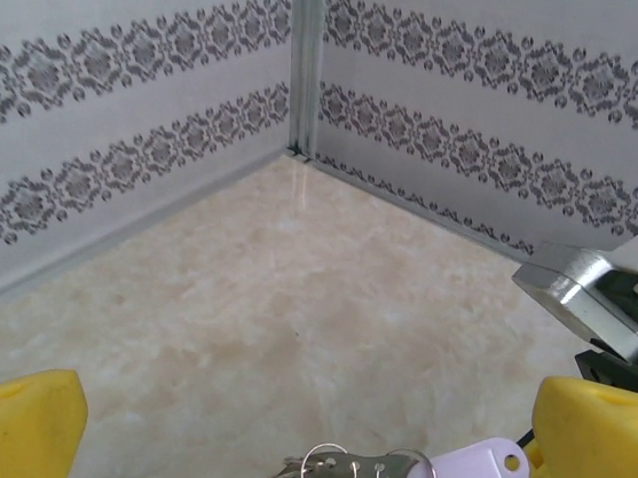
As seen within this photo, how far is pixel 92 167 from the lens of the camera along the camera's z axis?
1.759 ft

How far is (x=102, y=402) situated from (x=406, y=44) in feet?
1.901

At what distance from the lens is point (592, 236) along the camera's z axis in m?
0.597

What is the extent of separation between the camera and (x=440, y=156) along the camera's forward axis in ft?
2.245

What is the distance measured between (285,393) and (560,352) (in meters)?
0.288

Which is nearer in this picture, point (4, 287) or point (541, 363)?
point (541, 363)

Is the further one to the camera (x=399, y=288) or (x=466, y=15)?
(x=466, y=15)

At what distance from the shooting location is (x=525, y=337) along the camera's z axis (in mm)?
486

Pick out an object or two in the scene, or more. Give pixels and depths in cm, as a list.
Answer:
- tag (474, 470): 17.7 cm

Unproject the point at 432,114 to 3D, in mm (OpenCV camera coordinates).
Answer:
(166, -183, 661)

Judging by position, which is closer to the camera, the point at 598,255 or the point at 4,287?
the point at 598,255

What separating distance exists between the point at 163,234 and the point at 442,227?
0.393m

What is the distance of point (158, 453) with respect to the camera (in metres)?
0.364

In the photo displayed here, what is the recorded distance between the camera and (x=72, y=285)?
0.499m

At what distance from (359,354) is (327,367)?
3.7 centimetres

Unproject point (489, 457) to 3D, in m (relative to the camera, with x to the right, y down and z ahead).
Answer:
(0.067, 0.086, 0.178)

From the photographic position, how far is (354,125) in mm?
759

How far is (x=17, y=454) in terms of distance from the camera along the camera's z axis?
74 millimetres
